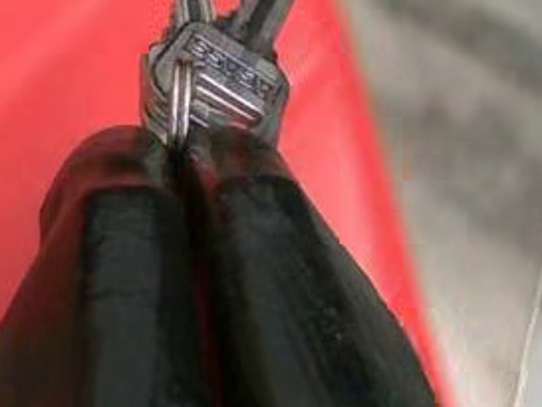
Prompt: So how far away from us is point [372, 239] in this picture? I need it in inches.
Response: approximately 6.5 inches

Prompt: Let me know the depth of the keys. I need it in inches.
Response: approximately 4.0 inches

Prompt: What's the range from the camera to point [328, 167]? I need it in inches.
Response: approximately 6.6 inches

